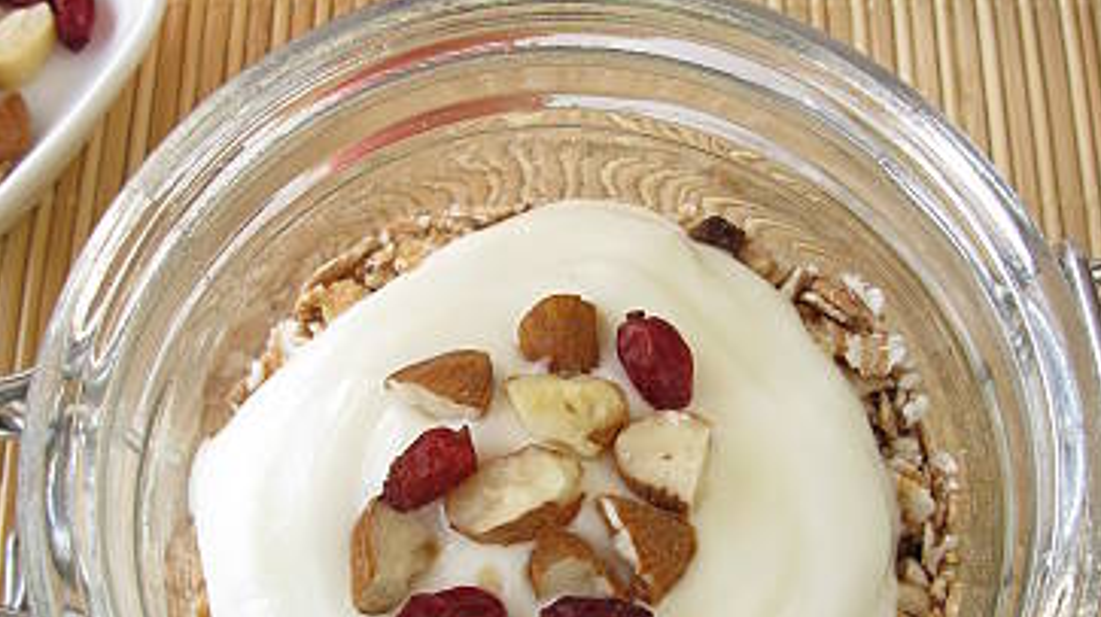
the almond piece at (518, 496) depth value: 268 mm
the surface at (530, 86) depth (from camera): 305 mm
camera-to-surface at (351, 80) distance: 297 mm
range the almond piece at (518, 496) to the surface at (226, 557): 31 mm
